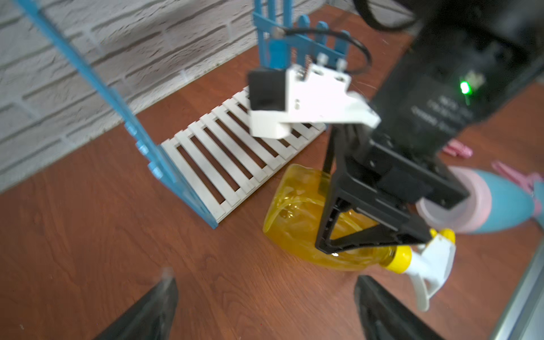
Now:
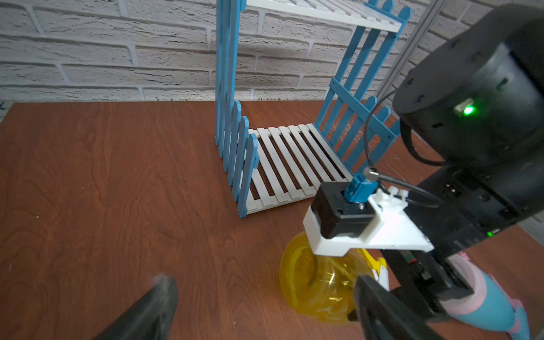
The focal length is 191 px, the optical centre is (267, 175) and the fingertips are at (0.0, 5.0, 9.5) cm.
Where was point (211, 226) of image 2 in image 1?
[187, 252]
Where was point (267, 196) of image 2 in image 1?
[233, 193]
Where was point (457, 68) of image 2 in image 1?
out of view
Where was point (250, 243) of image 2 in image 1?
[232, 251]
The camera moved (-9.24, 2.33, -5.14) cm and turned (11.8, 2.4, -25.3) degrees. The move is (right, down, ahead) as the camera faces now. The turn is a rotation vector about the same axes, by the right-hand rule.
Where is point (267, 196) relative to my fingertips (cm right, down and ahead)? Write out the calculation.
Same point in image 1: (233, 193)
Lens distortion: small
Corrected for the turn = (233, 193) rotated by (-11.8, -2.4, 25.3) degrees = (210, 214)
Shift in x = 210 - 267 = -57 px
Pixels from centre = 210 - 267 = -57 px
Depth = (focal length * move right - pixels from centre * move ahead) / shift = (191 * (-9.24) - (-57) * (-5.14)) / (-57) = (-1764.84 - 292.98) / (-57) = -2057.82 / (-57) = 36.1 cm
Right of the camera ~ 0.0 cm
Down from the camera ~ 3.7 cm
Offset = (right, down, depth) - fingertips = (0.0, 3.7, 36.1) - (0.0, 5.0, 9.5) = (0.0, -1.3, 26.6) cm
Between the fingers? no
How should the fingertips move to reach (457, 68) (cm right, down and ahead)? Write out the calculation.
Same point in image 1: out of view, so can't triangulate
Depth ~ 11.1 cm
Right of the camera ~ 11.0 cm
Down from the camera ~ -5.9 cm
Offset = (right, down, depth) - fingertips = (11.0, -5.9, 11.1) - (0.0, 5.0, 9.5) = (11.0, -10.9, 1.6) cm
Between the fingers? no
